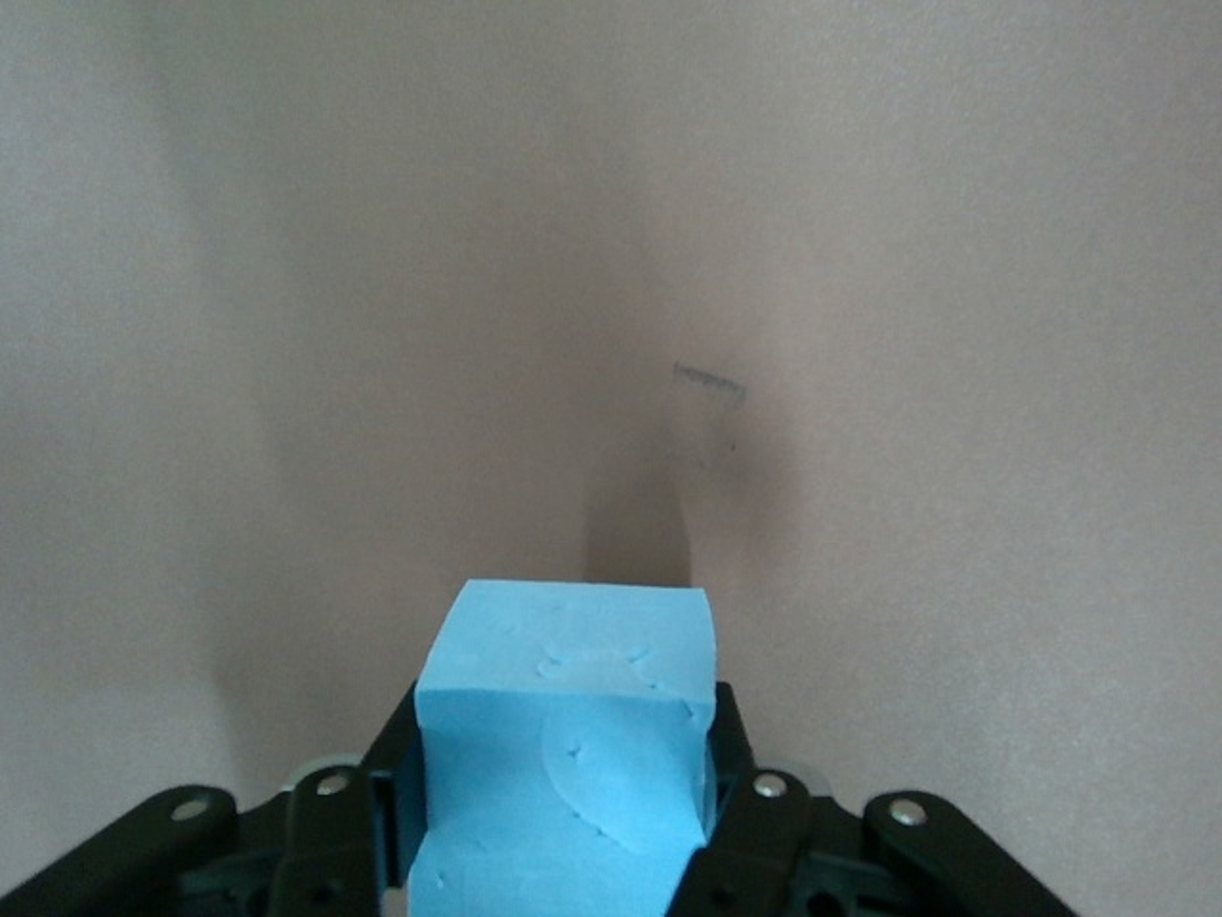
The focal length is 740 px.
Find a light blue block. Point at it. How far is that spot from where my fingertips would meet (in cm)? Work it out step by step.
Where the fingertips would meet: pixel (570, 746), depth ≈ 16.4 cm
Light blue block: pixel (566, 692), depth ≈ 13.5 cm
Ahead = object depth − fingertip depth = 13.5 − 16.4 = -2.9 cm
Right of the fingertips ≈ 0.1 cm
Down from the fingertips ≈ -2.1 cm
Straight-line distance = √(ahead² + right² + down²) = √((-2.9)² + 0.1² + (-2.1)²) = 3.6 cm
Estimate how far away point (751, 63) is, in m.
0.179
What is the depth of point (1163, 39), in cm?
16.0
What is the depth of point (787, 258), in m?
0.184
